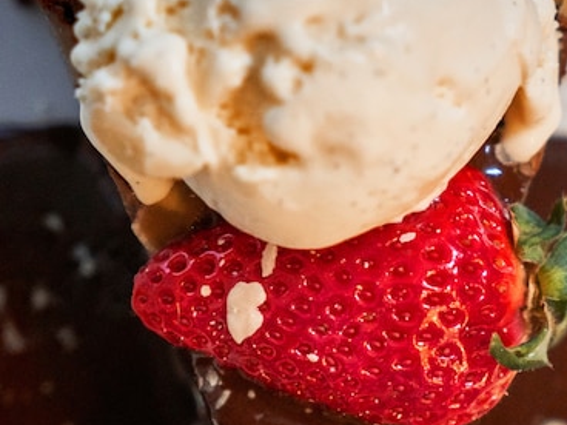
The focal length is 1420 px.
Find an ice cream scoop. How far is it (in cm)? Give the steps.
Pixel: (308, 46)
Opposite edges: (73, 51), (553, 46)
Size in the image = √((553 − 73)² + (51 − 46)²) = 480 px
Real size ≈ 4.9 cm
Depth = focal length × real size / size in the image = 1420 × 4.9 / 480 = 14.5 cm
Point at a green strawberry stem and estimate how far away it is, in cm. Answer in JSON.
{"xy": [555, 277], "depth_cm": 15.5}
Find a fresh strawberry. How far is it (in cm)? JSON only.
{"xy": [367, 311], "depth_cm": 16.0}
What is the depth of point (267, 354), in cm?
16.6
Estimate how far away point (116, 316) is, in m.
0.205
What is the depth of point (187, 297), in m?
0.163
